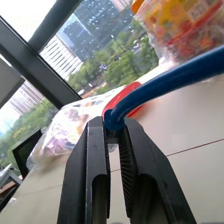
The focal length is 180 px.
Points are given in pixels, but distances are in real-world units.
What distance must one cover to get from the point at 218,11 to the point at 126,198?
15.25 inches

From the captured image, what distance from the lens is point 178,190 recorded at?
0.201 ft

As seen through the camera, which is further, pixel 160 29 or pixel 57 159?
pixel 57 159

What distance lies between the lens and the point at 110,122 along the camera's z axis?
3.20 inches

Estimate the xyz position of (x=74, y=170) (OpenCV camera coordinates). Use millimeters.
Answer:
(-13, 21, 63)

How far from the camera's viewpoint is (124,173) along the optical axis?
0.077 meters

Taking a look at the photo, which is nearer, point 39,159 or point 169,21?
point 169,21

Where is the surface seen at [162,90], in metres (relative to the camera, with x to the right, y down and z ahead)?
(0.016, -0.007, 0.061)

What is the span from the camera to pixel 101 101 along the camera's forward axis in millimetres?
560

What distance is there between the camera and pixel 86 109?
1.880 feet

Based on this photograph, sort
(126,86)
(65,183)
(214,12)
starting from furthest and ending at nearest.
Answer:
(126,86) > (214,12) > (65,183)

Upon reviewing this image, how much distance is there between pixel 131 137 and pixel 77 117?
50.7 cm

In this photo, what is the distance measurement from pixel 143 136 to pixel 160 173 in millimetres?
18

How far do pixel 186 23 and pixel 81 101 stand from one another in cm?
39.5

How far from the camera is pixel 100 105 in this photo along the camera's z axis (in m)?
0.545

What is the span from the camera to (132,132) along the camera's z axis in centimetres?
8.0

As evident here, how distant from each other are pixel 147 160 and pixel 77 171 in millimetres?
25

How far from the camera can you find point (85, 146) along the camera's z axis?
72 millimetres

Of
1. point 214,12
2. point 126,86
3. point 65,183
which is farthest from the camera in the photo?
point 126,86

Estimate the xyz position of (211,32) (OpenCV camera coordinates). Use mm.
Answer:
(184, -148, 356)

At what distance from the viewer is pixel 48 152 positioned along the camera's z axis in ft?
1.878

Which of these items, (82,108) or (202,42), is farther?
(82,108)

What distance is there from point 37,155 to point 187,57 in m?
0.553
